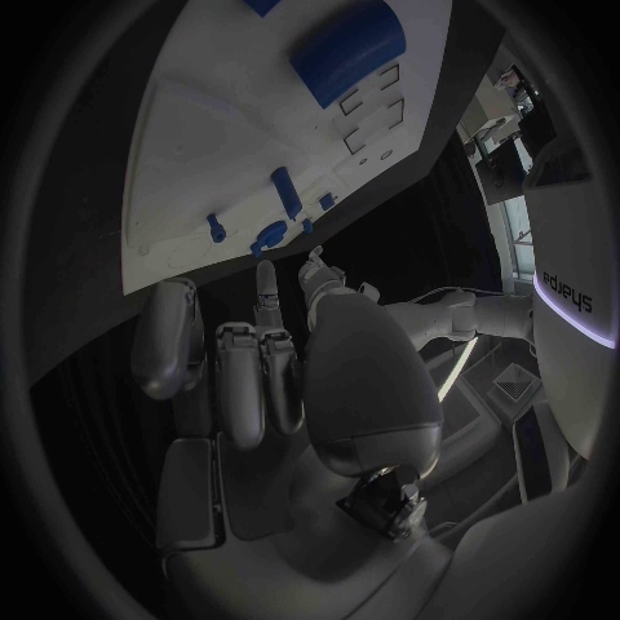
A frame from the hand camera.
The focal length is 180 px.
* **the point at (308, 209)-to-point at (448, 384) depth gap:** 95.0 centimeters.
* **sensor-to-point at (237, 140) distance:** 8.7 centimeters.
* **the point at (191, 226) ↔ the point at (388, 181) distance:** 47.0 centimeters.
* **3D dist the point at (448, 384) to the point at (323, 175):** 185.1 centimeters.
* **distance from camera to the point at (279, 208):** 23.1 centimeters.
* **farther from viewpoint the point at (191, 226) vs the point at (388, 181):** The point at (388, 181).
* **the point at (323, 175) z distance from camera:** 21.4 centimeters.
